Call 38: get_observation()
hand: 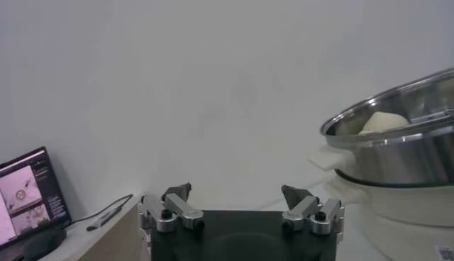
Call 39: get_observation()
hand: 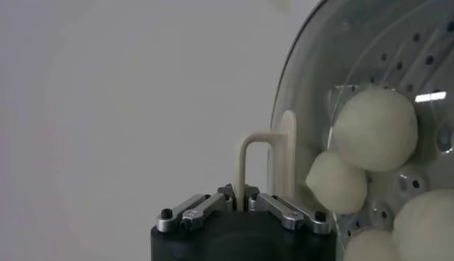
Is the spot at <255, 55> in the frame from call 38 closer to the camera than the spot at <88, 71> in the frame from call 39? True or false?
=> False.
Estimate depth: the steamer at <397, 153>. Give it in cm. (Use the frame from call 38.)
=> 26.4 cm.
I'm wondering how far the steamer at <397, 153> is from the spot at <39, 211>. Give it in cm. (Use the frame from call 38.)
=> 95.7 cm.
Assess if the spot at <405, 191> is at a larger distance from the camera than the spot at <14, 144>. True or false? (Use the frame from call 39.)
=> False.
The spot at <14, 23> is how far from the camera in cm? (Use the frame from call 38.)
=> 71.0 cm.
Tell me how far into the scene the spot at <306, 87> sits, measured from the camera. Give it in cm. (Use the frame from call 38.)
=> 69.0 cm.
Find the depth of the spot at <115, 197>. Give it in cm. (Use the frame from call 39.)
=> 49.9 cm.
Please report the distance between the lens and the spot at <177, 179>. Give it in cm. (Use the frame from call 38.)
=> 73.5 cm.
